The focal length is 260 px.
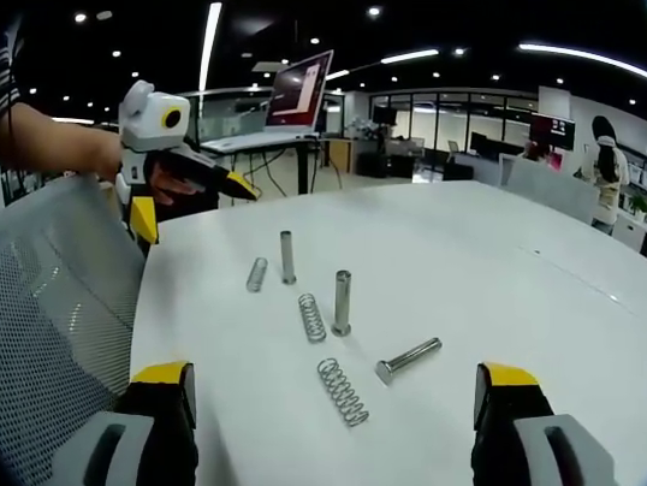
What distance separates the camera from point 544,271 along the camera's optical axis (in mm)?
293

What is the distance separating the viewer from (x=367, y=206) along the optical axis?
56.1cm

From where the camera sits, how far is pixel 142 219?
0.588 feet

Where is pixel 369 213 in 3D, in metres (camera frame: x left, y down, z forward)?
(-0.094, -0.061, 0.513)

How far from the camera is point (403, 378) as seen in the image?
162 mm

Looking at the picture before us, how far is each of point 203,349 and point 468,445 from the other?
0.702ft

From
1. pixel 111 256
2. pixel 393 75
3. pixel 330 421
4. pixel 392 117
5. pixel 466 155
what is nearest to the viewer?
pixel 330 421

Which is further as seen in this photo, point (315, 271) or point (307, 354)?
point (315, 271)

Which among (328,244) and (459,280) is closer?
(459,280)

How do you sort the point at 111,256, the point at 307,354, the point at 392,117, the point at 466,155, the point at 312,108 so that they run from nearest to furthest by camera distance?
1. the point at 307,354
2. the point at 111,256
3. the point at 312,108
4. the point at 466,155
5. the point at 392,117

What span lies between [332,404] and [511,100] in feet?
19.94

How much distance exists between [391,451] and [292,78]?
0.87m

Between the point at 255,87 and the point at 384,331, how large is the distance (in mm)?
6396

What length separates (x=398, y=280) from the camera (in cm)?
28.6

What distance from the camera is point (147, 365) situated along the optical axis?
0.16m

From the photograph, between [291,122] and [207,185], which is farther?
[291,122]

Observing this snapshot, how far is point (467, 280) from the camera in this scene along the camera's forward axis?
28.1 centimetres

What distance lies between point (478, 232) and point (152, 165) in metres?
0.55

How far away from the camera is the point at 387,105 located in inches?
215.62

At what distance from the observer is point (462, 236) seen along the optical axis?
1.348 feet

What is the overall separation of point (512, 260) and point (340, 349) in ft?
1.07

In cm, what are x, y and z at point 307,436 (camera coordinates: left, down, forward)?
(1.1, 11.7, 12.3)

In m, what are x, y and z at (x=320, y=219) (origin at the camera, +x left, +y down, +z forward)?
(0.006, -0.044, 0.476)
